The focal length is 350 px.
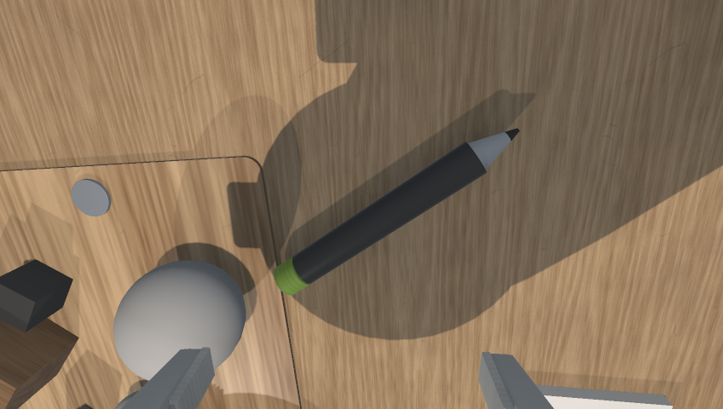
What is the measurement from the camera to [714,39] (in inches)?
5.69

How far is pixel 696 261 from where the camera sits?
0.572 feet

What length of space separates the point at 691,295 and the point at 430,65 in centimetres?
17.7

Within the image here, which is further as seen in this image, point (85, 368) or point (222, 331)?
point (85, 368)

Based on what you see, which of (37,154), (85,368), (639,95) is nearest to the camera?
(639,95)

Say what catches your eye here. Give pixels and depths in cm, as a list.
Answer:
- block [31, 360]: 19.5 cm
- coin [90, 198]: 18.5 cm
- marker [391, 211]: 16.1 cm
- ball [178, 315]: 14.7 cm
- cube [31, 294]: 18.5 cm

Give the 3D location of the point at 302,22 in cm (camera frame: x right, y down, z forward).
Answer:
(-2.6, -8.0, 15.5)

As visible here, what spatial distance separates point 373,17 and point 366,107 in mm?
38

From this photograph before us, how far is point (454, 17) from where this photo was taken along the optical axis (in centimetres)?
14.9

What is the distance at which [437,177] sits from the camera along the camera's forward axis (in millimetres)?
155

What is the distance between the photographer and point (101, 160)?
18.3 cm

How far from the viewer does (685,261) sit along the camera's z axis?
0.175 meters

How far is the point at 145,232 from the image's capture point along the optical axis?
0.627ft

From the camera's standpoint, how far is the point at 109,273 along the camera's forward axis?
0.661ft

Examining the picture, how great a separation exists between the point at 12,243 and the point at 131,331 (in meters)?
0.121

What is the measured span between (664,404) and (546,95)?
183mm

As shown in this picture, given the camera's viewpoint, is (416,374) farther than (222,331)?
Yes

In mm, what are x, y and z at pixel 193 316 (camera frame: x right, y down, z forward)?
(-71, 47, 150)
